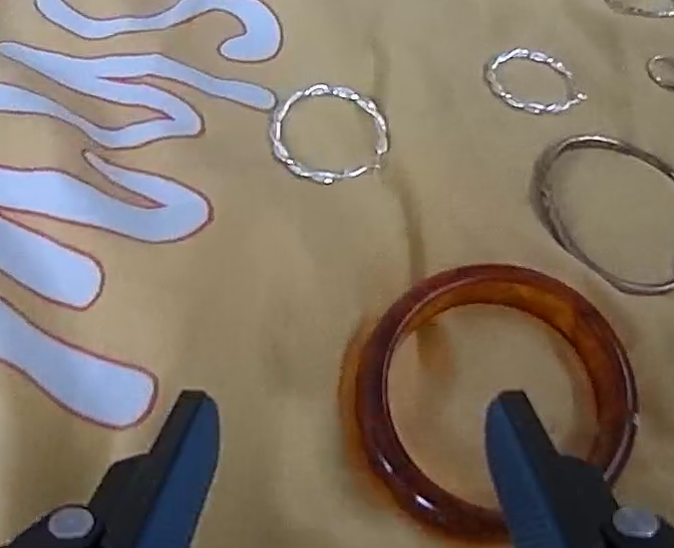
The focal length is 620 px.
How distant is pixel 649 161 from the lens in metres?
0.210

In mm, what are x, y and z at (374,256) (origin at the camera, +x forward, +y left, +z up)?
(176, -11, 5)

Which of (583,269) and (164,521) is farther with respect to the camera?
(583,269)

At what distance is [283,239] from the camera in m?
0.175

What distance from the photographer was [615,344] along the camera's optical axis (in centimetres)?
15.8

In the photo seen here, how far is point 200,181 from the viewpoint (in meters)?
0.182

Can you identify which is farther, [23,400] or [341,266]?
[341,266]

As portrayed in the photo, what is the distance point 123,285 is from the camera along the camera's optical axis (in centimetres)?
16.0

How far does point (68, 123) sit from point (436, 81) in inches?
5.23

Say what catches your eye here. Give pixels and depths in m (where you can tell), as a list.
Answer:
- yellow printed bedspread (271, 504): 0.136 m
- amber bangle (604, 348)

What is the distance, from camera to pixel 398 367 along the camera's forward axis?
6.19 inches

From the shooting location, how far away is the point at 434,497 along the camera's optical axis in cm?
13.7

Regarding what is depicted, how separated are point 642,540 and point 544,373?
89mm

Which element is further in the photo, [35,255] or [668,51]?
[668,51]

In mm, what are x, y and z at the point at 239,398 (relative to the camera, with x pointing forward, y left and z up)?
(148, 24, -31)

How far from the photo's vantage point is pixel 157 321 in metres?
0.156

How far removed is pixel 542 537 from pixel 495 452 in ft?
0.094

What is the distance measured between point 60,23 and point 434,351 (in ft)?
0.640
